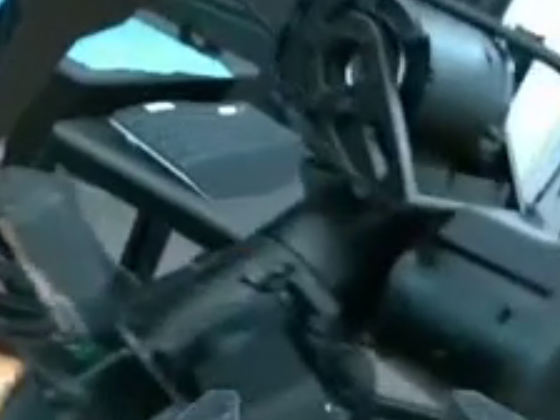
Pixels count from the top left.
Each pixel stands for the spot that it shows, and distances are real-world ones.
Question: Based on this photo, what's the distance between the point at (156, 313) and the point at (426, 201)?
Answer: 9.8 cm

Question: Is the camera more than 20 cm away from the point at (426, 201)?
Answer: yes

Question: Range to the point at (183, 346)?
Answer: 25.6 cm

